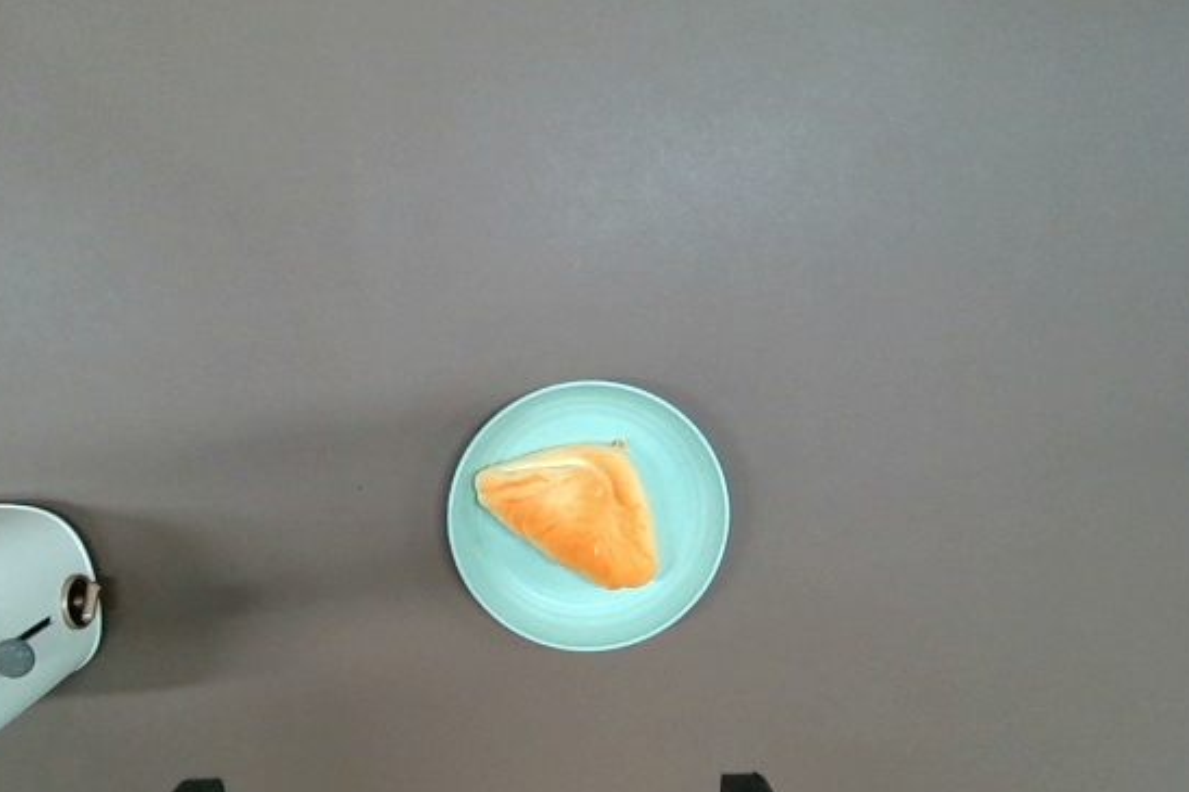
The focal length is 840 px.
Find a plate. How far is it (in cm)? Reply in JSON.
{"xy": [537, 597], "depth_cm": 61.6}
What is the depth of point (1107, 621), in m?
0.628
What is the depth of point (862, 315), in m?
0.578
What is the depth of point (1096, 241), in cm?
56.6
